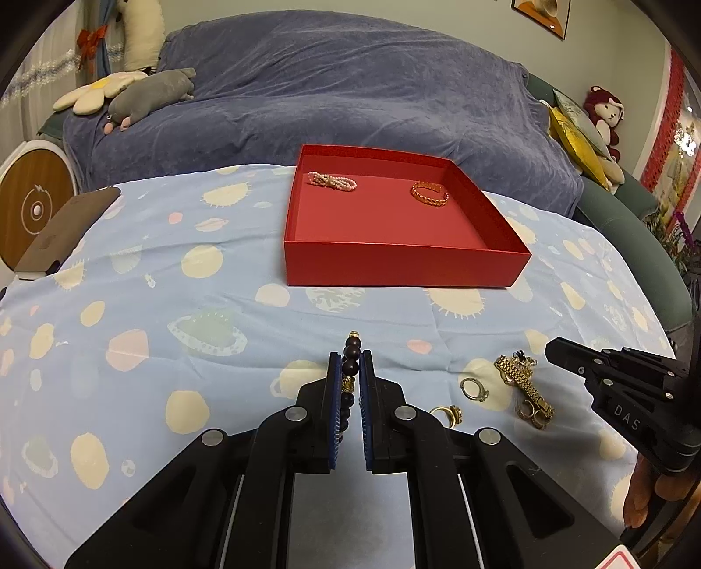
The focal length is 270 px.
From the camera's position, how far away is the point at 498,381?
0.642 ft

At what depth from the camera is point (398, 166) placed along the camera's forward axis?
0.392 m

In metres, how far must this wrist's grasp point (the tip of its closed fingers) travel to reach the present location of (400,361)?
0.075

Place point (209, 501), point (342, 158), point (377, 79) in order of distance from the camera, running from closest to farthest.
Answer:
point (209, 501) → point (342, 158) → point (377, 79)

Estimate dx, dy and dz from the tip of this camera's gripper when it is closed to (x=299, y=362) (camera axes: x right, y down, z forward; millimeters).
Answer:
(-37, 14, 56)

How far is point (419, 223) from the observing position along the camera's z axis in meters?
0.331

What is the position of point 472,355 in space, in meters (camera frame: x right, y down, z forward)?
(0.102, 0.051, 0.210)

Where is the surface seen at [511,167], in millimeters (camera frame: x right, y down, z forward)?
(589, -469, 802)

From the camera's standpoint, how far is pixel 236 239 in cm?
26.6

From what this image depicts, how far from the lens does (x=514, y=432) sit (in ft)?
0.543

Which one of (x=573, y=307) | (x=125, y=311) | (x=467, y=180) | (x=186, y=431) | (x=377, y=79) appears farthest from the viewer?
(x=377, y=79)

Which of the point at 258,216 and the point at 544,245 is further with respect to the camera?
the point at 544,245

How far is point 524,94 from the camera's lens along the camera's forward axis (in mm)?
997

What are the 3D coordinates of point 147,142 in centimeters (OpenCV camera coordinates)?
(-69.3, -51.6, 61.5)

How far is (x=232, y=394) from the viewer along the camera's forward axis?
6.50 inches

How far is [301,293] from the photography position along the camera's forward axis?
0.233 metres

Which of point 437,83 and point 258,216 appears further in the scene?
point 437,83

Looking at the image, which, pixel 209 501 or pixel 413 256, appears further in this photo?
pixel 413 256

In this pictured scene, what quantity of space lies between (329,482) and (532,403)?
6.89 inches

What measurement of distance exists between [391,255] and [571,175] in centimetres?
128.5

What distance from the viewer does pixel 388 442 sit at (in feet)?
0.226

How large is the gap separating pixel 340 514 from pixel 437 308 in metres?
0.189

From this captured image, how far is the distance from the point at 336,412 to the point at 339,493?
9.7cm

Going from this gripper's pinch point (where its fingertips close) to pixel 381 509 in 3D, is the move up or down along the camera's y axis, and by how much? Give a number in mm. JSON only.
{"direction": "down", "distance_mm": 98}

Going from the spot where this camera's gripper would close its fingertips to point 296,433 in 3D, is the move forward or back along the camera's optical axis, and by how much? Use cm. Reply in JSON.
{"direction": "back", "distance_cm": 5.9}

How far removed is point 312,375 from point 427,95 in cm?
125.9

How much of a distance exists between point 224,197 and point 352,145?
0.558m
